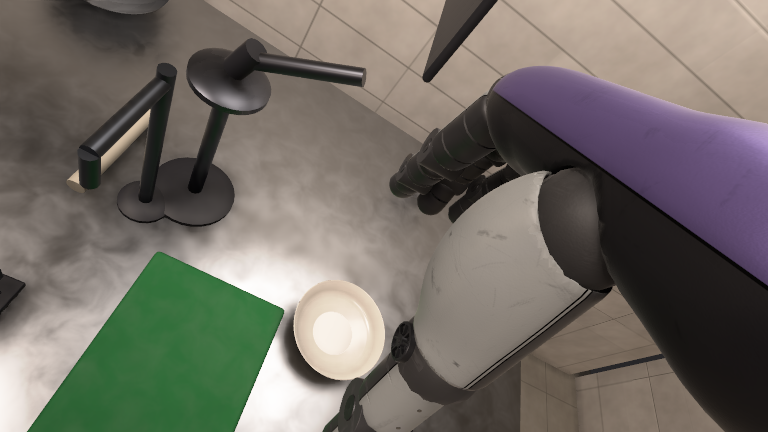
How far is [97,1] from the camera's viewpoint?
2.902ft

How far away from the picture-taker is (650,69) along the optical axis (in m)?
1.07

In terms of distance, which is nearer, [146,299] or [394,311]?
[146,299]

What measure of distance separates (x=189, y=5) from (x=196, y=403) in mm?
987

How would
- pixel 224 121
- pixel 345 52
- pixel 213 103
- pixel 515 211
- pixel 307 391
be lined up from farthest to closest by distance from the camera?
pixel 345 52 → pixel 307 391 → pixel 224 121 → pixel 213 103 → pixel 515 211

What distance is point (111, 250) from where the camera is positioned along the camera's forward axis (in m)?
0.72

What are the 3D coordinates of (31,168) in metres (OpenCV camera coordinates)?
(-0.614, -0.083, 0.715)

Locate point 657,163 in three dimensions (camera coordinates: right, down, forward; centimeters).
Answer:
(6.6, -1.3, 9.9)

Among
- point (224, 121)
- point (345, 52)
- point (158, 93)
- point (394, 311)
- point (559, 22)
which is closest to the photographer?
point (158, 93)

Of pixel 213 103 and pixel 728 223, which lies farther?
pixel 213 103

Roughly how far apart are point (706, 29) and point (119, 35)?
4.497ft

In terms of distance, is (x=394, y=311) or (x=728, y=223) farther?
(x=394, y=311)

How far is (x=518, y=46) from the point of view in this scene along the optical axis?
3.618ft

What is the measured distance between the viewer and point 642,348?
2090 millimetres

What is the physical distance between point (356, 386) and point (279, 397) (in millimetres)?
615

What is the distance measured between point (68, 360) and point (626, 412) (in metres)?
2.45

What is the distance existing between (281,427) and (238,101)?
554 millimetres

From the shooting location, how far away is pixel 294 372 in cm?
77.9

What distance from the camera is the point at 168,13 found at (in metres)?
1.04

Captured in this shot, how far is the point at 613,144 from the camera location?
0.11 metres

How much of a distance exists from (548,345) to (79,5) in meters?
2.41

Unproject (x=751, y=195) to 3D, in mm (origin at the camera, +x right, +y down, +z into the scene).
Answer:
(72, -4, 80)

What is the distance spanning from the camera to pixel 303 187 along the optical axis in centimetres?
99.8
